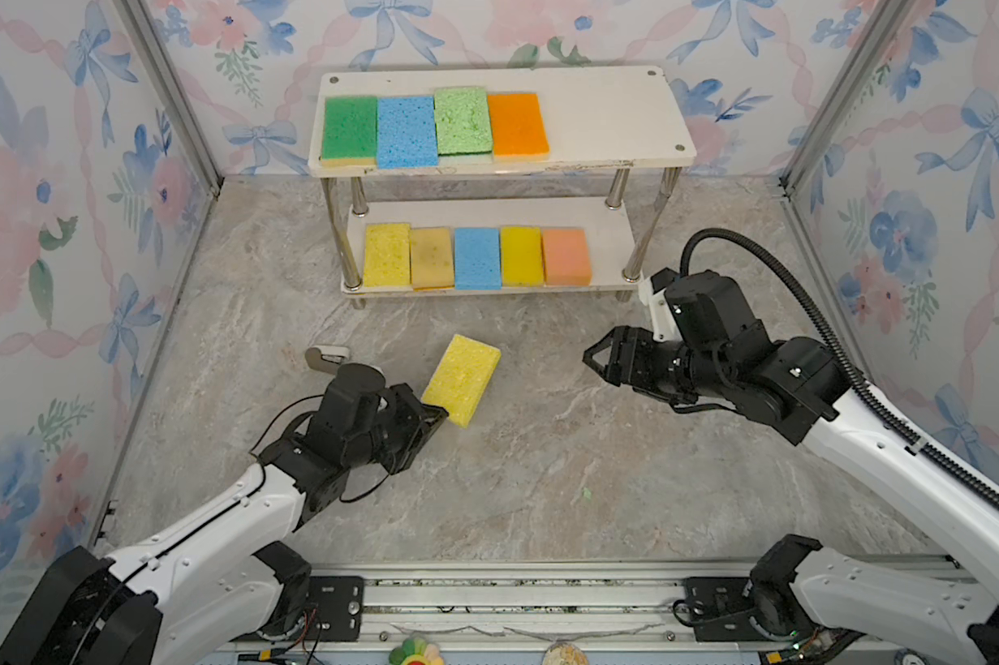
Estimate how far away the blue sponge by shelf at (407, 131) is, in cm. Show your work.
True size ~ 7.7 cm
Edge pixels: (377, 133), (437, 129)
Apparent size = sqrt((437 - 377)**2 + (133 - 129)**2) = 60 px
Focal length ~ 610 px
Depth = focal length * true size / apparent size = 610 * 7.7 / 60 = 78.3 cm
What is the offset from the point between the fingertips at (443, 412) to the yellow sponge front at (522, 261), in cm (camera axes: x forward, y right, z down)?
15.2, 12.4, -20.7
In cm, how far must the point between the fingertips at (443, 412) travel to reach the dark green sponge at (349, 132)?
40.3
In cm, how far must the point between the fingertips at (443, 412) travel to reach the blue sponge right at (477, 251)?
28.5
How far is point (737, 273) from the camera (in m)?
1.084
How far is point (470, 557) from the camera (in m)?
0.796
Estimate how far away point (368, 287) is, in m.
0.988
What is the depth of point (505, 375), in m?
0.962
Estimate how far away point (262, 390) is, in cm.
94.7
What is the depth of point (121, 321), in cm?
95.0
